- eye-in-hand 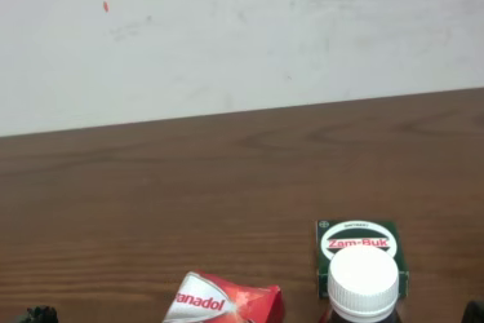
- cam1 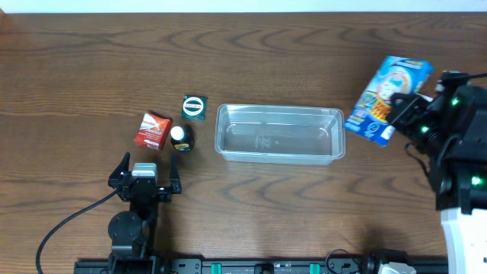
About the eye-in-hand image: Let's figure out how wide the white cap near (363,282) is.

29 mm.

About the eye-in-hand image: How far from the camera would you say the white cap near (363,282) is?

176 mm.

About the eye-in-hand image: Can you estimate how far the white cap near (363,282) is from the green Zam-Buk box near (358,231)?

157 mm.

